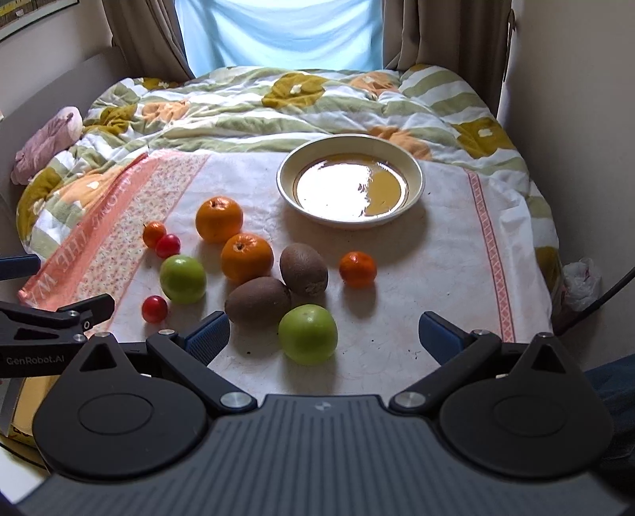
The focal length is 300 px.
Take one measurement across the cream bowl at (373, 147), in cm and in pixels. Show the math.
Physical size ≈ 19.3 cm
Opposite edges: (276, 181), (424, 181)
Apparent size = 424 - 276 = 148 px
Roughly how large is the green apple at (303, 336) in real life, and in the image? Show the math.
Physical size ≈ 5.0 cm
Opposite edges: (281, 344), (336, 325)
Apparent size = √((336 - 281)² + (344 - 325)²) = 58 px
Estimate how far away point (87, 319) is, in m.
0.133
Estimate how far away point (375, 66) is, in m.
1.365
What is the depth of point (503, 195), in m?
0.373
